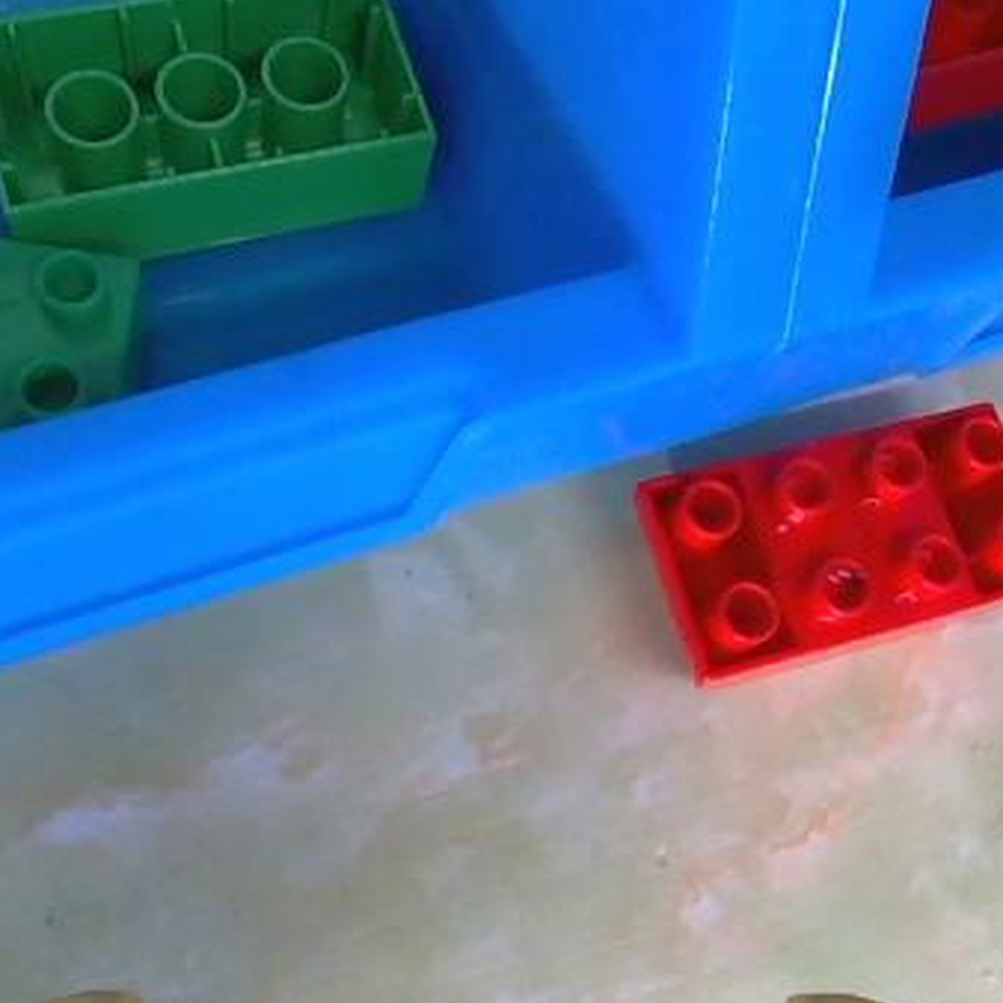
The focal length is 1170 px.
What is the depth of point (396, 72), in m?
0.177
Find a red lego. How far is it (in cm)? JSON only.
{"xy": [826, 544], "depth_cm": 17.6}
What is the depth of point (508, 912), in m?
0.174
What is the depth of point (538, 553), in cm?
18.9
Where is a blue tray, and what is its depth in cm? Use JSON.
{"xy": [681, 232], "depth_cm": 13.1}
